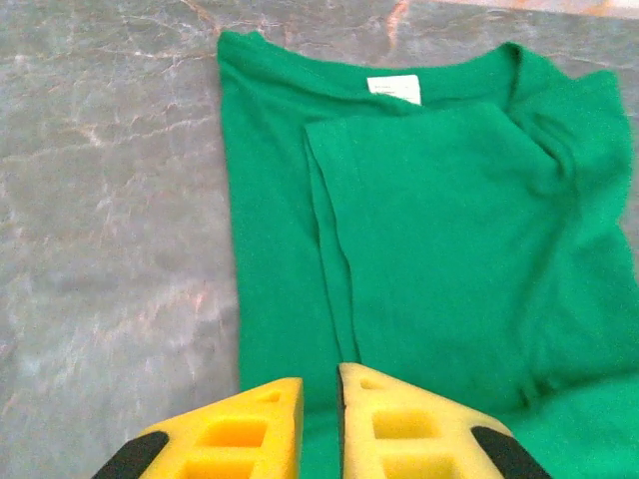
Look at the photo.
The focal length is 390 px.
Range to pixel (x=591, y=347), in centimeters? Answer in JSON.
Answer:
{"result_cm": 21.2}
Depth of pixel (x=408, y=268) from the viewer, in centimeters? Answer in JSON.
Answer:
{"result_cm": 19.8}
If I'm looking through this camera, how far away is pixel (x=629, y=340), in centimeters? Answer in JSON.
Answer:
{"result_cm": 21.7}
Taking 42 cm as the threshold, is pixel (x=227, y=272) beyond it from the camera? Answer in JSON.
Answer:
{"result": false}
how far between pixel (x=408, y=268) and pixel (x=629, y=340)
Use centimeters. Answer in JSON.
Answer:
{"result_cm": 13.7}
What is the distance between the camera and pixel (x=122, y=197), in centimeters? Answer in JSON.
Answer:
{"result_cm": 18.8}
